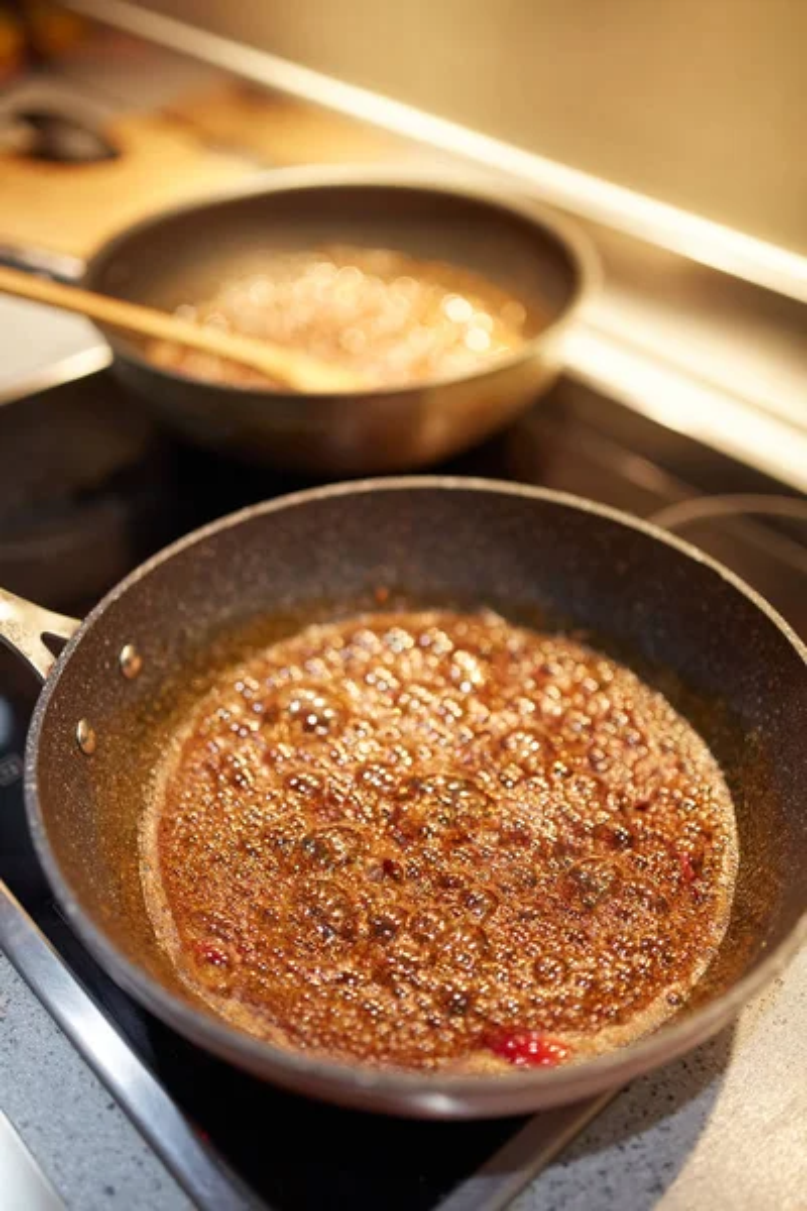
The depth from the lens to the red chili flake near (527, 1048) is sixty centimetres.
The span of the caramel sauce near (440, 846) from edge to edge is twenty-one centimetres.
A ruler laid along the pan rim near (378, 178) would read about twenty-six centimetres.
